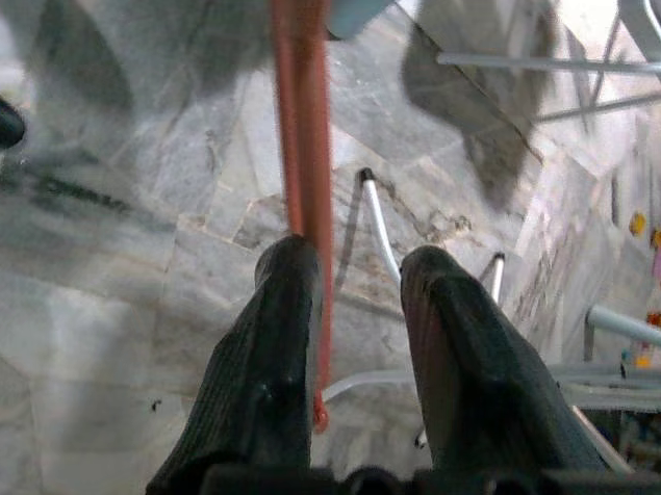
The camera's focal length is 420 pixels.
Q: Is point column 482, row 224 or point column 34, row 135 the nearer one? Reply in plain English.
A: Comparing how far point column 482, row 224 and point column 34, row 135 are from the camera, the nearer is point column 34, row 135.
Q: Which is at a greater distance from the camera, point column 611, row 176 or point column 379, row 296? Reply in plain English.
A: Of point column 611, row 176 and point column 379, row 296, the camera is farther from point column 611, row 176.
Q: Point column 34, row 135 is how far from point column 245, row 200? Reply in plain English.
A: A straight line from point column 245, row 200 to point column 34, row 135 would be 34.3 centimeters long.
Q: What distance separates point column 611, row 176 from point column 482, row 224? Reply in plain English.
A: Straight-line distance, point column 611, row 176 to point column 482, row 224: 70.2 centimeters.
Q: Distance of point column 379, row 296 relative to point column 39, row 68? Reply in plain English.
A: The direct distance between point column 39, row 68 and point column 379, row 296 works out to 78.7 centimeters.
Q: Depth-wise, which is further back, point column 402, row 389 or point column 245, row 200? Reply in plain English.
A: Of point column 402, row 389 and point column 245, row 200, the camera is farther from point column 402, row 389.
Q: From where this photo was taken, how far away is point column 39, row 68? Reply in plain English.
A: Seen from the camera, point column 39, row 68 lies at a depth of 61.7 centimeters.
